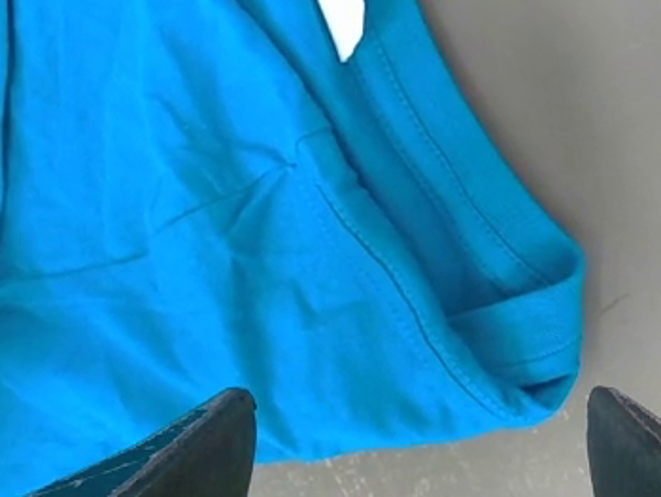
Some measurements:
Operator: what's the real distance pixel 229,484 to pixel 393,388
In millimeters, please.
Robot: 73
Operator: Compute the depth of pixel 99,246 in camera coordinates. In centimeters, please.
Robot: 23
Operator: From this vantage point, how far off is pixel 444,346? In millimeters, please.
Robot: 179
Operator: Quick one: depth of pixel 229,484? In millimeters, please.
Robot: 129
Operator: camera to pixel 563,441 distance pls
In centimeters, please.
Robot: 20
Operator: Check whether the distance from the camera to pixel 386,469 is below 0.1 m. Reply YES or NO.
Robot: NO.
